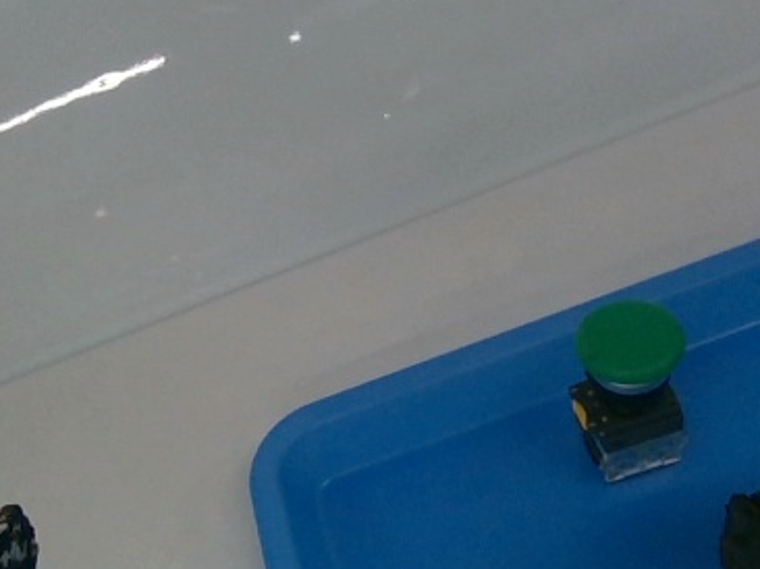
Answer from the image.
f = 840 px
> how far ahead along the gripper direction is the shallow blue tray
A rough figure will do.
19 centimetres
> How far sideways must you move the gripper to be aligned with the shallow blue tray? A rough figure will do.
5 centimetres right
